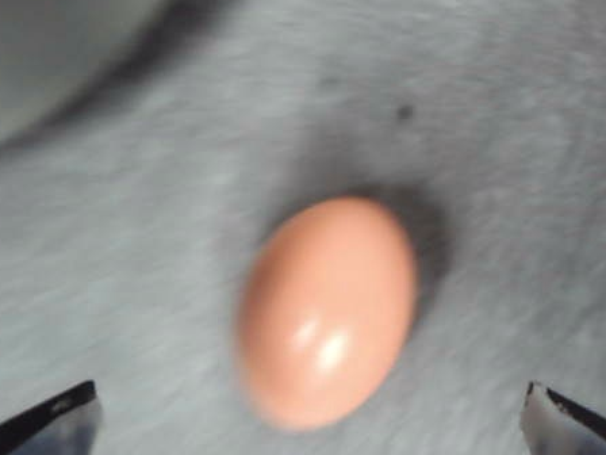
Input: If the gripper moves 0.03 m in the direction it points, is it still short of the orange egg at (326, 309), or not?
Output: No.
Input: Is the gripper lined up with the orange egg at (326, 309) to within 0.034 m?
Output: Yes.
